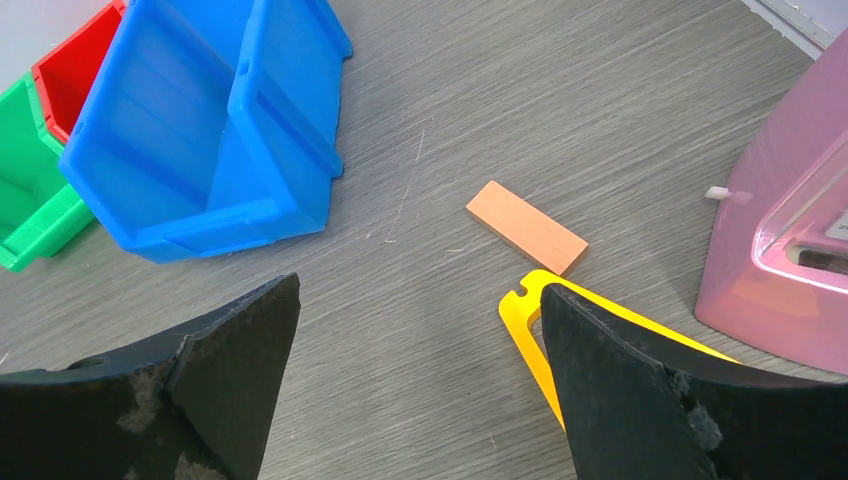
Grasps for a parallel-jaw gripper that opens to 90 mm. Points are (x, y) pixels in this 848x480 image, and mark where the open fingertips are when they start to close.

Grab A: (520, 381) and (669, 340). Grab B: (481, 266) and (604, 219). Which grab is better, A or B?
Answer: B

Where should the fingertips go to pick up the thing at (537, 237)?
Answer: [[488, 290], [608, 249]]

